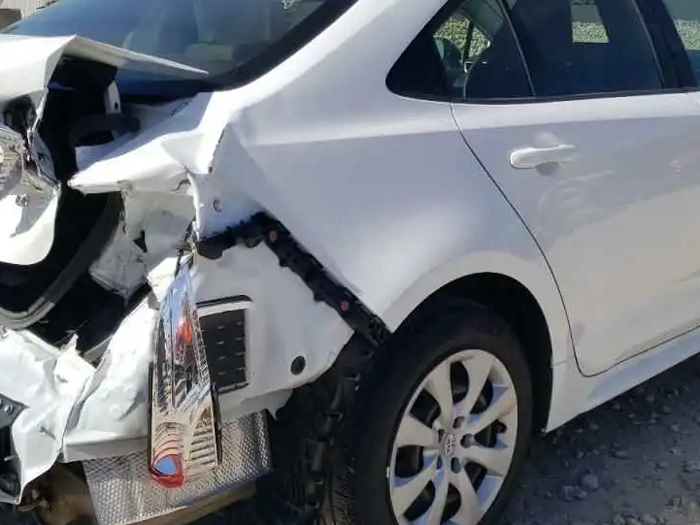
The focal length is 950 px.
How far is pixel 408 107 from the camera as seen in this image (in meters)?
2.45

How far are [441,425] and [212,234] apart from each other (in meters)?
0.94

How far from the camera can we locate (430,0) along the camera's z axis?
259 cm

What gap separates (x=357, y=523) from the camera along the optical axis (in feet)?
7.99

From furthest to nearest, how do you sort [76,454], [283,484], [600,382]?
[600,382] → [283,484] → [76,454]

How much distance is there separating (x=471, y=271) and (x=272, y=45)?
2.55 ft

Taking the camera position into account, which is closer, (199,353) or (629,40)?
(199,353)

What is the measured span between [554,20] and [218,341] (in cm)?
165

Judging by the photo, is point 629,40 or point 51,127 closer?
point 51,127

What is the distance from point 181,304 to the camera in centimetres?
198

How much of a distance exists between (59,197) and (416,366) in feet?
3.18

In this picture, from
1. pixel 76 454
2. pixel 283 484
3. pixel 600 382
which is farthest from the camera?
pixel 600 382

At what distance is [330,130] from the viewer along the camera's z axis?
227 cm

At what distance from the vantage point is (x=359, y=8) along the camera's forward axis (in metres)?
2.49

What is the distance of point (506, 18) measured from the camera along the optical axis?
2.84m

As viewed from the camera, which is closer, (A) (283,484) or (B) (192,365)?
(B) (192,365)

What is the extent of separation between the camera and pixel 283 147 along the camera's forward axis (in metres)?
2.16

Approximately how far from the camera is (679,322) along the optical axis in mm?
3348

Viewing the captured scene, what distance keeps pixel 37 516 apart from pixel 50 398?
1.07 ft

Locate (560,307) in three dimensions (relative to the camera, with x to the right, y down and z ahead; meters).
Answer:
(0.62, 0.13, 2.81)

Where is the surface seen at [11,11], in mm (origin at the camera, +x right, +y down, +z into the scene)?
(-4768, -3539, 13253)

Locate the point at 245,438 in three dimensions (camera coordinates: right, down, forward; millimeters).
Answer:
(-246, 412, 2244)

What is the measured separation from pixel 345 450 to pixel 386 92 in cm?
91
